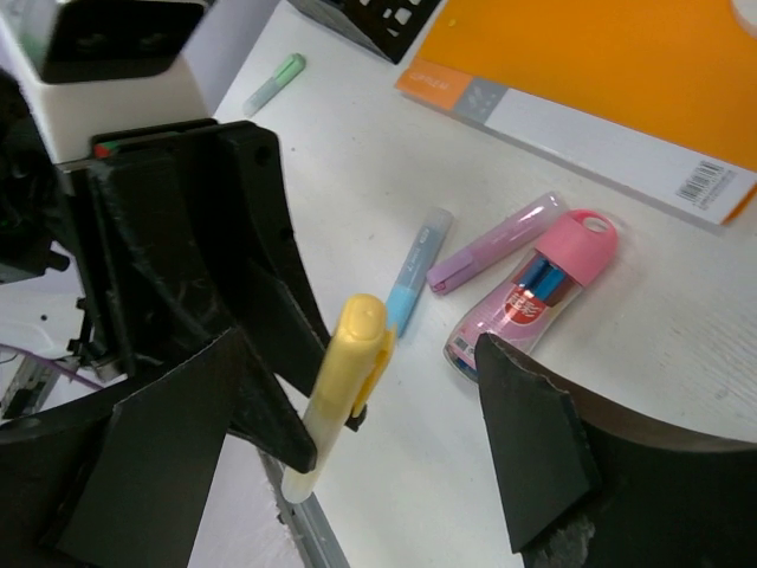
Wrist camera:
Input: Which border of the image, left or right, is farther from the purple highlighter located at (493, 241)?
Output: left
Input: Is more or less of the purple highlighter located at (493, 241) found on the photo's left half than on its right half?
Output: less
